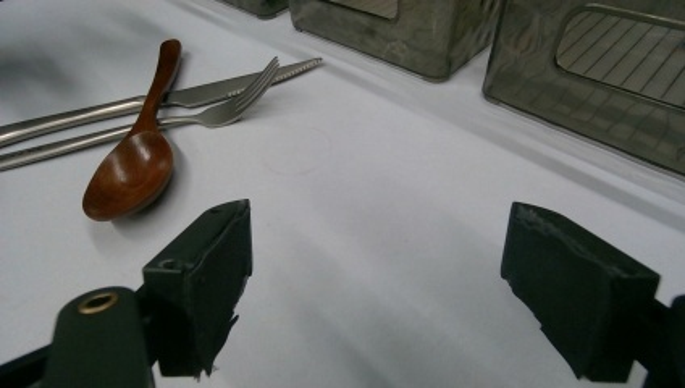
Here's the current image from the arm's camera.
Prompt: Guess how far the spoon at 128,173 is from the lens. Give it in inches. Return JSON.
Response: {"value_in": 6.9}

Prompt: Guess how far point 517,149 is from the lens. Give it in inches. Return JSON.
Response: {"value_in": 7.0}

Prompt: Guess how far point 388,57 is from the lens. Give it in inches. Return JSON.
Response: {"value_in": 9.4}

